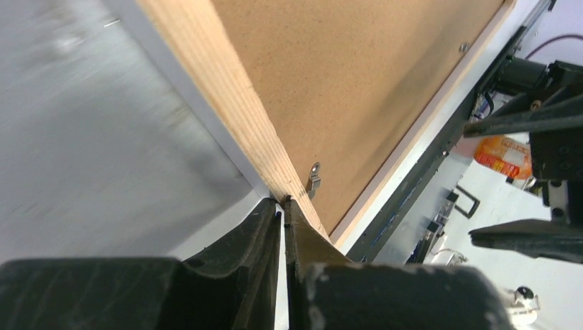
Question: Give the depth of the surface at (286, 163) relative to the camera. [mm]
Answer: 138 millimetres

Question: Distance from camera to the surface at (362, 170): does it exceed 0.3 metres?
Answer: nope

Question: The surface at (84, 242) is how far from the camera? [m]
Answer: 0.100 metres

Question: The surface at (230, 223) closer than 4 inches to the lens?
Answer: nope

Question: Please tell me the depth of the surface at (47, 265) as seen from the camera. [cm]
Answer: 3.4 centimetres

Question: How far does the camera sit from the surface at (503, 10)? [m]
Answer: 0.341 metres

